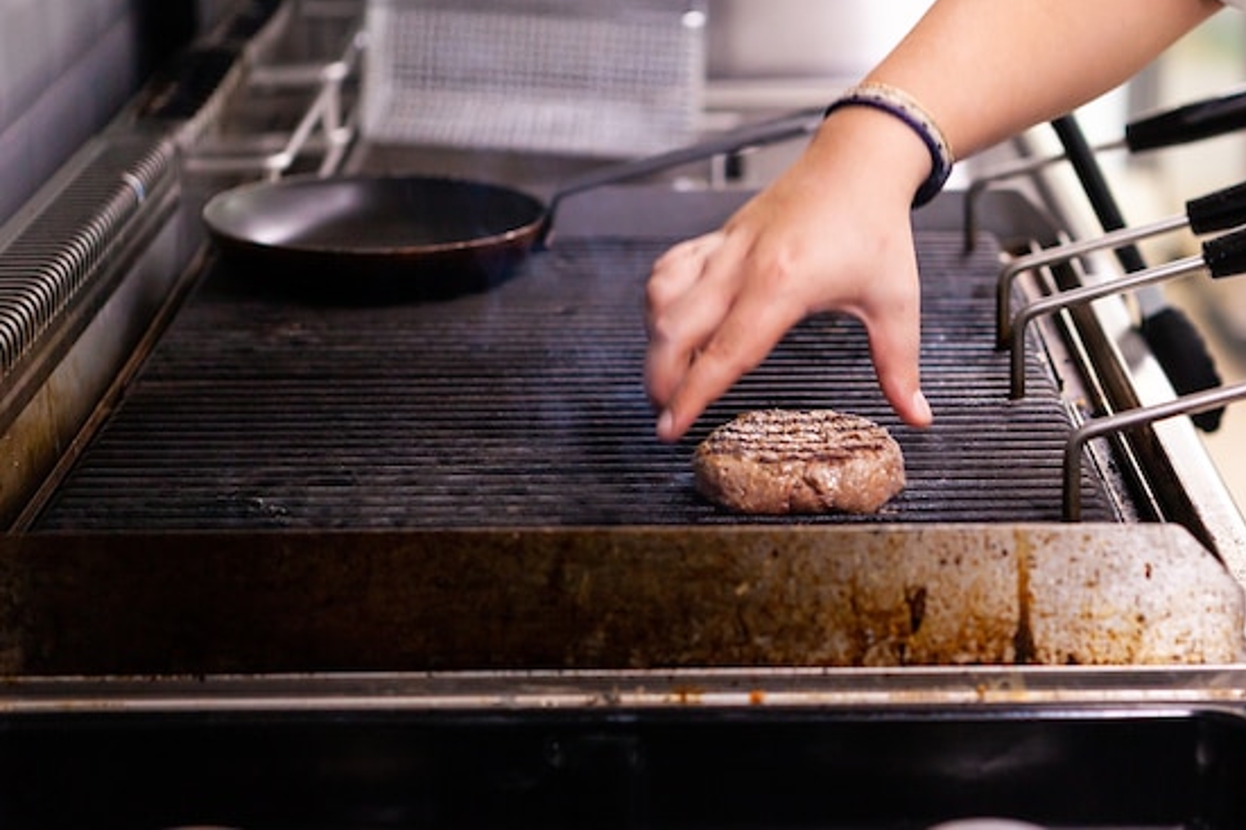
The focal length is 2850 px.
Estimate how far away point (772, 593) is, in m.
1.343
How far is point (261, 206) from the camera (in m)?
1.950
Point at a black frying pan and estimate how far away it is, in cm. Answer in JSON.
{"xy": [414, 225], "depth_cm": 197.3}
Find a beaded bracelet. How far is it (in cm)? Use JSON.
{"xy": [914, 123], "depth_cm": 140.9}
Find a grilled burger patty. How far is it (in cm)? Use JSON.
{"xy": [799, 464], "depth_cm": 147.0}
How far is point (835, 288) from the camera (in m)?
1.386
